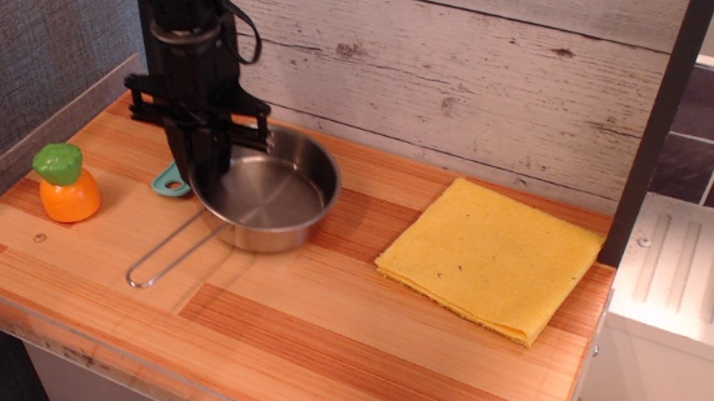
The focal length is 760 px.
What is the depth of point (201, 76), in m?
0.449
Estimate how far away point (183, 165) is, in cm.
49.8
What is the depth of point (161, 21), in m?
0.432
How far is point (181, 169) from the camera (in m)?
0.501
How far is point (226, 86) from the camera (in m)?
0.475
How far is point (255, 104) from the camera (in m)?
0.458
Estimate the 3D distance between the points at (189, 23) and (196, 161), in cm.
10.5
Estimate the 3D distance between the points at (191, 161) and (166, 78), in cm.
6.3
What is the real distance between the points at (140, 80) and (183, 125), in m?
0.040
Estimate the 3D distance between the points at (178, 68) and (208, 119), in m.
0.038
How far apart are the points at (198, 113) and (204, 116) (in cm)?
0.7
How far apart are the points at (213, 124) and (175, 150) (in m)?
0.037
